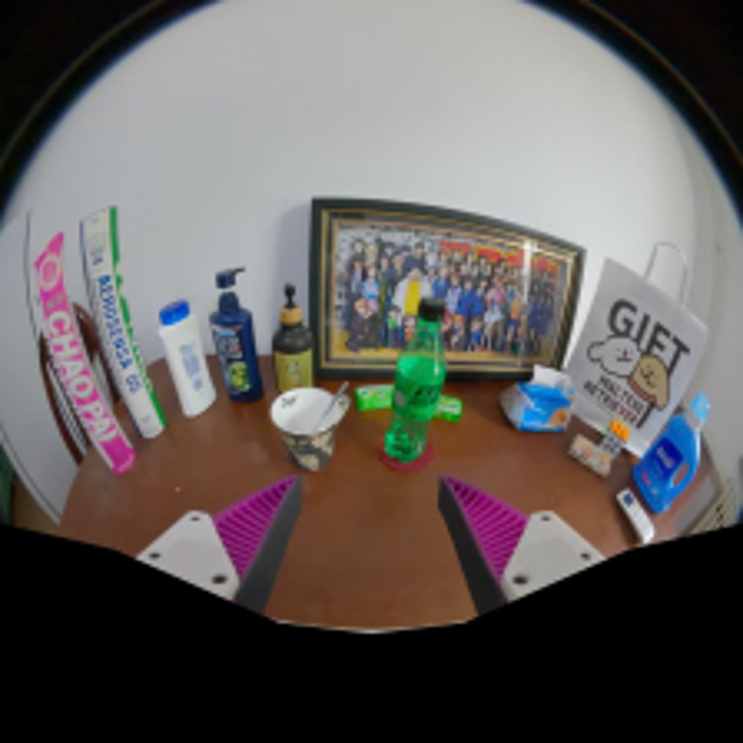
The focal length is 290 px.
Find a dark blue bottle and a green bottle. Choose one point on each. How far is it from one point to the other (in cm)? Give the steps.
Dark blue bottle: at (230, 323), depth ≈ 42.0 cm
Green bottle: at (422, 366), depth ≈ 33.3 cm
Gap across the image ≈ 29.3 cm
Depth gap = 42.0 − 33.3 = 8.7 cm
Distance = √(gap across the image² + depth gap²) = √(29.3² + 8.7²) = 30.6 cm
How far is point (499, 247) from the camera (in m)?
0.517
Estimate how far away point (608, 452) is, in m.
0.419
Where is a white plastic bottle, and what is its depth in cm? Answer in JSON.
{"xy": [180, 330], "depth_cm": 38.7}
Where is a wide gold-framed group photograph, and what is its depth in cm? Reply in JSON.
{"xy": [509, 293], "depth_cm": 55.7}
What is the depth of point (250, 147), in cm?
39.7
